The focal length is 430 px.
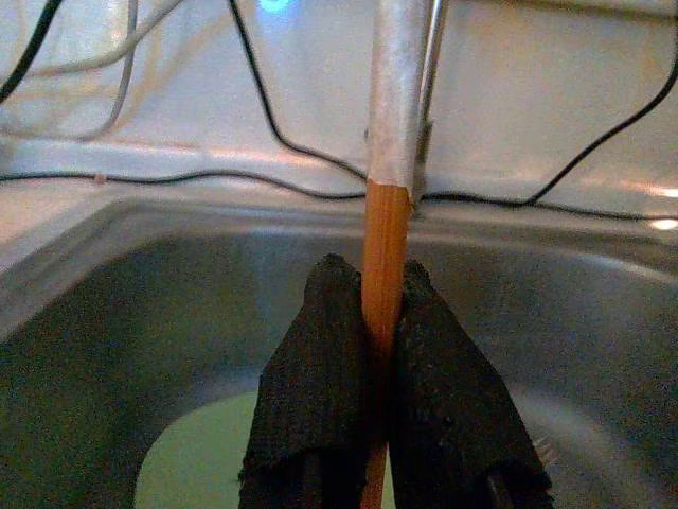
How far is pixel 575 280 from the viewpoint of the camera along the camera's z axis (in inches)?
14.76

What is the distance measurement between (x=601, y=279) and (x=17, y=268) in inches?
17.28

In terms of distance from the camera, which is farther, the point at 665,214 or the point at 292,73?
the point at 665,214

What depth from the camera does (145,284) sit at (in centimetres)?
31.0

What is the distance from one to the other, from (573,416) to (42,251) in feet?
1.509

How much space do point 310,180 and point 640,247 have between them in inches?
12.38

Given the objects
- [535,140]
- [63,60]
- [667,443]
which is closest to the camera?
[667,443]

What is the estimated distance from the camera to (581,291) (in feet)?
1.229

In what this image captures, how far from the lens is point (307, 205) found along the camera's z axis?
410 millimetres

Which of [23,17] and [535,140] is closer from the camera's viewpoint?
[23,17]

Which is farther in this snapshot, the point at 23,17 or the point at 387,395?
the point at 23,17

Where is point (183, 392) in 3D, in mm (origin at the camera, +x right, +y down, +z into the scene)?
(-129, 122, 354)

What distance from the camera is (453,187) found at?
450 millimetres

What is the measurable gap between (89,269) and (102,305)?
0.025 m

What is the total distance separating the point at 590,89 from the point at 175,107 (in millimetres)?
413

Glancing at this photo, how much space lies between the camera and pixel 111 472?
0.956 feet

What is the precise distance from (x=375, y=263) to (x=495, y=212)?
398 mm

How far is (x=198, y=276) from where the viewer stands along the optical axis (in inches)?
13.46

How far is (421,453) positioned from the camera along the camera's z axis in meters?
0.062

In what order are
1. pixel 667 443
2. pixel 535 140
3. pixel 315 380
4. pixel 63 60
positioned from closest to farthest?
pixel 315 380, pixel 667 443, pixel 63 60, pixel 535 140

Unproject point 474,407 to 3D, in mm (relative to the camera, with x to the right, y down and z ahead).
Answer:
(19, 22, 59)

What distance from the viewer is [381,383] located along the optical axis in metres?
0.075

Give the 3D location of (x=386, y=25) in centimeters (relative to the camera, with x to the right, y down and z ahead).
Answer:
(0.8, -3.8, 7.1)
